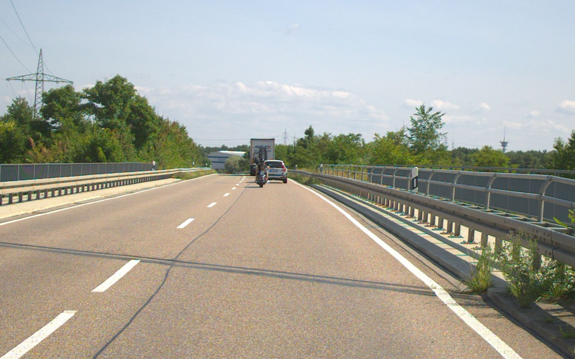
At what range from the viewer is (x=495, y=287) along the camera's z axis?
13852 mm

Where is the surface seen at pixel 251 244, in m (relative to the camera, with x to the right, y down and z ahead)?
(-0.63, 1.14, 22.37)

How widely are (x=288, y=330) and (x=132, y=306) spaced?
229 cm

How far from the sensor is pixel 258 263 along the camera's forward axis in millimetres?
18514

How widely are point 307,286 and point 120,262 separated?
407 cm

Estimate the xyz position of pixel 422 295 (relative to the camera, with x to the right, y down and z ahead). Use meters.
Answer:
(1.54, 1.31, 14.42)

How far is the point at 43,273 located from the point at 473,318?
6.58m

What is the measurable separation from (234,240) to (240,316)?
10757 mm

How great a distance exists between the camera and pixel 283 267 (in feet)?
58.4

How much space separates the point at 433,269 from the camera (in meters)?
17.8

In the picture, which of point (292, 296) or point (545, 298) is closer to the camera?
point (545, 298)

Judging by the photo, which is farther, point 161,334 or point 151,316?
point 151,316

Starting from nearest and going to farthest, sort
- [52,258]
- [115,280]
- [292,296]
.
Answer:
[292,296] → [115,280] → [52,258]

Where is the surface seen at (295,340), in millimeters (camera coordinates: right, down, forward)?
(69, 1373, 10897)

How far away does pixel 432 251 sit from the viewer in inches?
791

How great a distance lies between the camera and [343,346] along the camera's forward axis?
1064cm

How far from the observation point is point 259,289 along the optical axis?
15.0 meters

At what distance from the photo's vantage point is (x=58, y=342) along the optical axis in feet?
35.4

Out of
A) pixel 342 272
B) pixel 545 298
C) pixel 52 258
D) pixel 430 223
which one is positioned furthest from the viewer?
pixel 430 223

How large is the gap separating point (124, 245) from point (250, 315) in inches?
374

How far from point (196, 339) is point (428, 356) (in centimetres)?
208

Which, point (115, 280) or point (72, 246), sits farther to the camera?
point (72, 246)

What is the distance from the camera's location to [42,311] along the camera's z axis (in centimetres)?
1276
